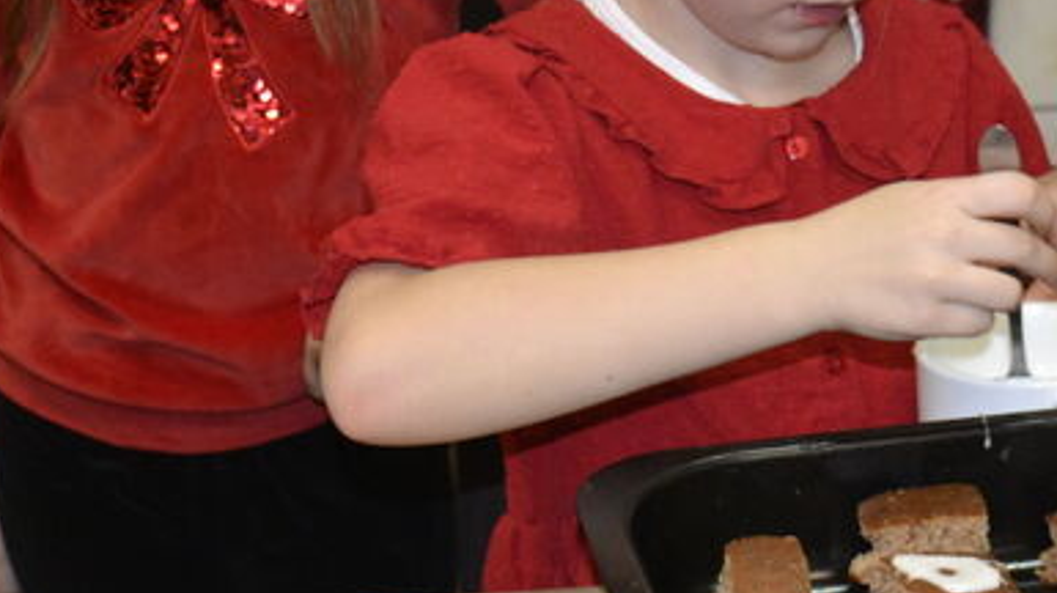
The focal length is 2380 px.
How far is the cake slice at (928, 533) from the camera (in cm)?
117.5
